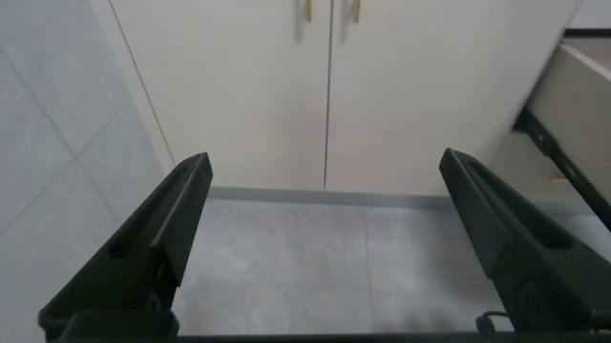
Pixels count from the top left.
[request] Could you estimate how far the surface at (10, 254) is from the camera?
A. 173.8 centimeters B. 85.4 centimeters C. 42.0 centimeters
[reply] C
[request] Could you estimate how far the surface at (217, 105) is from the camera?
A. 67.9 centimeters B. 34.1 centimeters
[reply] A
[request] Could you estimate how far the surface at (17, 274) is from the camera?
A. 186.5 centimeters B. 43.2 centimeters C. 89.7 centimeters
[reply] B
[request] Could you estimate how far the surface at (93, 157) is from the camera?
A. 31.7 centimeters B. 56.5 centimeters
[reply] B
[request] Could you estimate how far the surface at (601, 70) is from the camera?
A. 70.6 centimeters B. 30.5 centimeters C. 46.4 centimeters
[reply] C
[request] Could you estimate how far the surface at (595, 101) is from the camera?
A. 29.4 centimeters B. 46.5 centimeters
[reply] B
